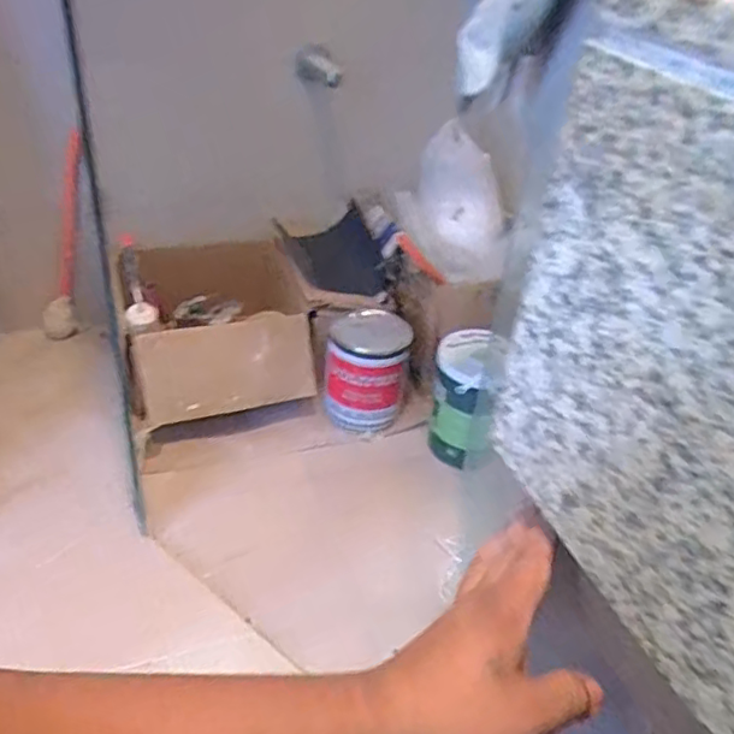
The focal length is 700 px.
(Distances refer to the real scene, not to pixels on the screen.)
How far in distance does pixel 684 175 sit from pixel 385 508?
1061 millimetres

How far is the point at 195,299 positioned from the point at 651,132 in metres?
1.39

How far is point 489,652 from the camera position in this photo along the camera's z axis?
0.34 meters

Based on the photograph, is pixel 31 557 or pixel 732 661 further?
pixel 31 557

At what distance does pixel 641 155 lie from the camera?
10.97 inches

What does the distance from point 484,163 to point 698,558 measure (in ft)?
3.99

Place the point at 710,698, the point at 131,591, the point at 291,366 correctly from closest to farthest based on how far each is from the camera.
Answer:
the point at 710,698, the point at 131,591, the point at 291,366

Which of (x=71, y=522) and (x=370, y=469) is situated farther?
(x=370, y=469)

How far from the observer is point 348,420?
143.6 cm

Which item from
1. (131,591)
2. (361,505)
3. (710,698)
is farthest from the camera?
(361,505)

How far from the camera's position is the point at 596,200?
30.8 cm

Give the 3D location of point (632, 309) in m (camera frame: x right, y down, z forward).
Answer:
(0.111, -0.024, 0.296)

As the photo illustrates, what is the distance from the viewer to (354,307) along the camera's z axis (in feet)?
4.75

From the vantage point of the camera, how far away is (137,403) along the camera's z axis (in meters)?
1.38

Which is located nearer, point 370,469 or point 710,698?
point 710,698

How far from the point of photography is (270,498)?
1.25 metres

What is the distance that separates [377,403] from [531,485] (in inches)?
40.73

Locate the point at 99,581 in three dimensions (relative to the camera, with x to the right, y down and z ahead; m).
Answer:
(-0.410, 0.329, 1.080)

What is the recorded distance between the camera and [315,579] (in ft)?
3.83

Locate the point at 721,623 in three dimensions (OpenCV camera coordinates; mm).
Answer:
(139, 100, 276)

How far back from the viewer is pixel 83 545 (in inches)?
43.57

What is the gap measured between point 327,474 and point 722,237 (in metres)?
1.14

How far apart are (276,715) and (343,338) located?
107.0 cm
